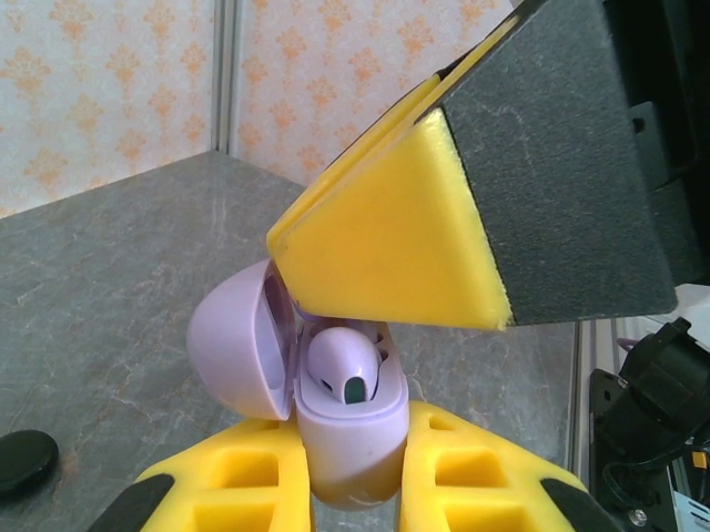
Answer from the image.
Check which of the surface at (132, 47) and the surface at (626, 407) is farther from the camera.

The surface at (132, 47).

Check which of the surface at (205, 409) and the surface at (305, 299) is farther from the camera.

The surface at (205, 409).

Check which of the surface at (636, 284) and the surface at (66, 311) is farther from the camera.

The surface at (66, 311).

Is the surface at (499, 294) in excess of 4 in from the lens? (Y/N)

N.

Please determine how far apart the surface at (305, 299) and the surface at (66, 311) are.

18.1 in.

